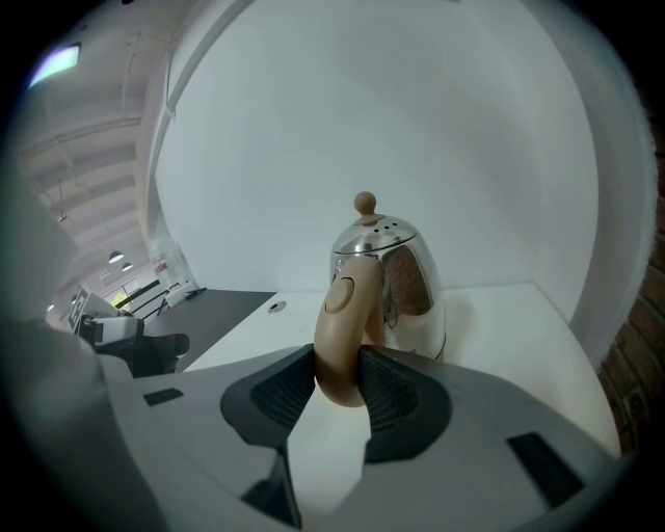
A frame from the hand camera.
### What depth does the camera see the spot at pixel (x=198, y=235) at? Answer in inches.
30.9 inches or so.

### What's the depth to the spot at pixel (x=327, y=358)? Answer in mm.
The camera is 95 millimetres from the spot at pixel (x=327, y=358).

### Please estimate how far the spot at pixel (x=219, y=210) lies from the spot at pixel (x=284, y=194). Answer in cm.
Roughly 40.4 centimetres.

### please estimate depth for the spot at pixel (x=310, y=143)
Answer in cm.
It's 32.3 centimetres away.

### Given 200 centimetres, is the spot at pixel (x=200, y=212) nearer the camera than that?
yep

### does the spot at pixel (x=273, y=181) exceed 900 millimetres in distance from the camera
nope

